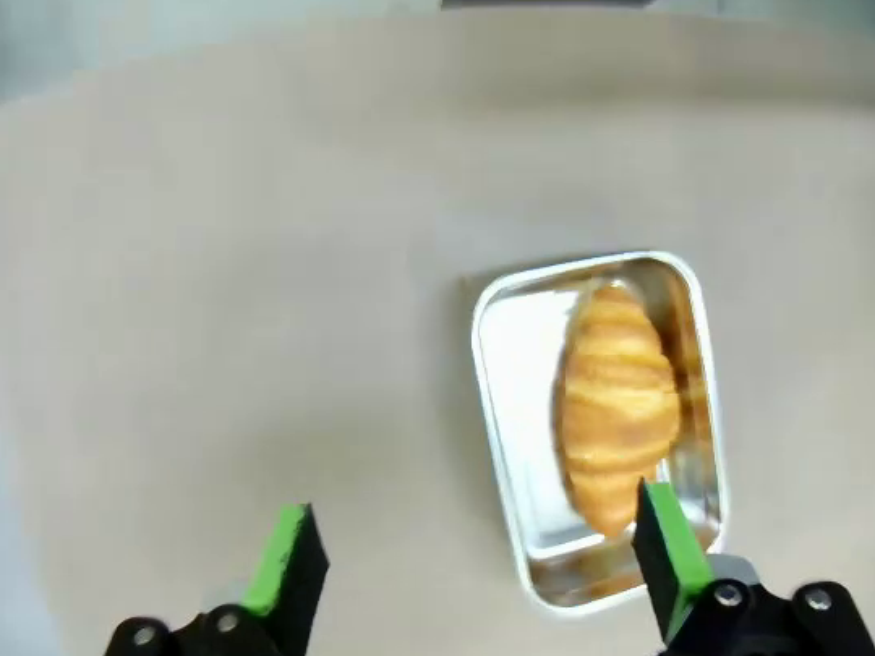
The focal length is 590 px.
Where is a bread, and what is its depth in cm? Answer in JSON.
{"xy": [618, 417], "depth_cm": 31.1}
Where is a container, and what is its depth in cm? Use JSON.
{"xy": [579, 572], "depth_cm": 33.9}
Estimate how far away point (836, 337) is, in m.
0.384
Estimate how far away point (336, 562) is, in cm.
33.3
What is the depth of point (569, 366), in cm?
32.9
